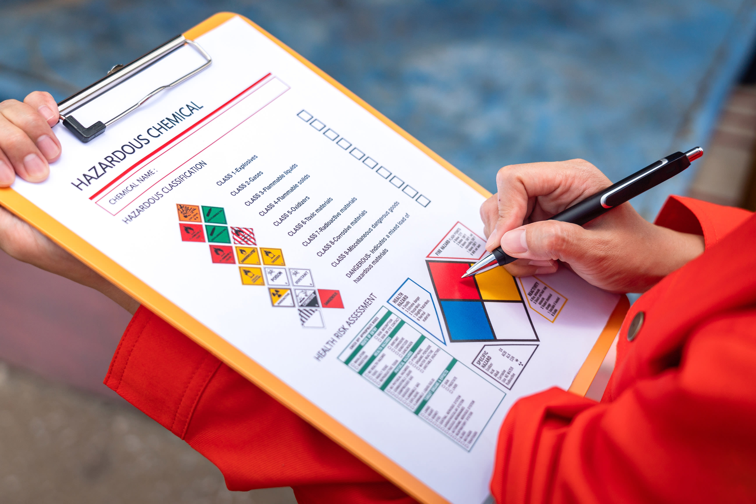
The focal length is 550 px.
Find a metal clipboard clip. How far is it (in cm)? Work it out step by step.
Position in the image: (119, 78)
Endpoints: (63, 124), (198, 44)
Size in pixels = √((198 - 63)² + (124 - 44)²) = 157 px
True size ≈ 10.5 cm
Distance = focal length · true size / size in pixels = 550 · 10.5 / 157 = 36.8 cm
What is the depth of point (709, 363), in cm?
24.6
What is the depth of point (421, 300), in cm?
36.3
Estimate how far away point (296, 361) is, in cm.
32.0
